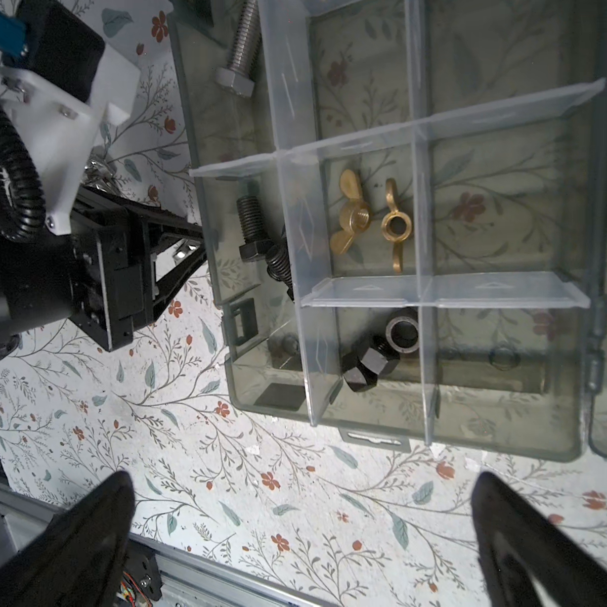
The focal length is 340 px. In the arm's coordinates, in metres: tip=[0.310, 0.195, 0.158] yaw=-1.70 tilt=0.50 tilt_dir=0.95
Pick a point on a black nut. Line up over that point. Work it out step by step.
Black nut: pixel (359, 378)
Where the gripper would land: (393, 334)
Gap right in the picture ≈ -0.018 m
Gap up in the picture ≈ -0.027 m
Picture right, in the arm's axes = (cos(yaw), sin(yaw)) = (cos(-1.70), sin(-1.70)) = (-0.129, -0.992)
Picture up, in the arm's axes = (-sin(yaw), cos(yaw)) = (0.992, -0.129)
Move = gap right · picture right + gap up · picture up = -0.018 · (-0.129, -0.992) + (-0.027) · (0.992, -0.129) = (-0.024, 0.021) m
Target = tip + move = (0.310, 0.195) + (-0.024, 0.021) = (0.286, 0.216) m
Distance to move = √((-0.024)² + 0.021²) = 0.032 m
Lined up already (within 0.02 m)? 0.032 ≥ 0.02, so no
